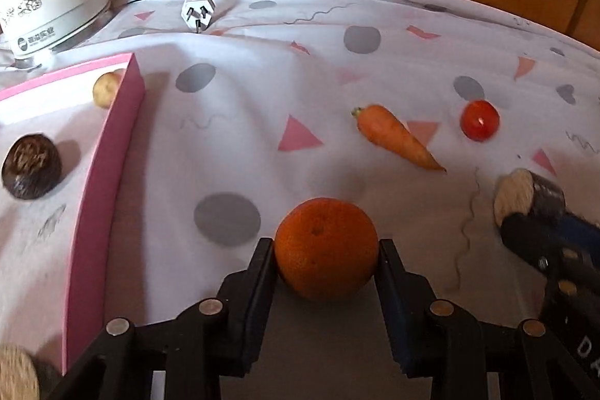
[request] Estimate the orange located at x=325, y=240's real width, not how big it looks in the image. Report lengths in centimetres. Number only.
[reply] 3.4
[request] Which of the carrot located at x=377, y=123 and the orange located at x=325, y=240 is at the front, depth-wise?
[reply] orange
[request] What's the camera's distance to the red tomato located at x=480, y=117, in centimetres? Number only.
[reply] 19.1
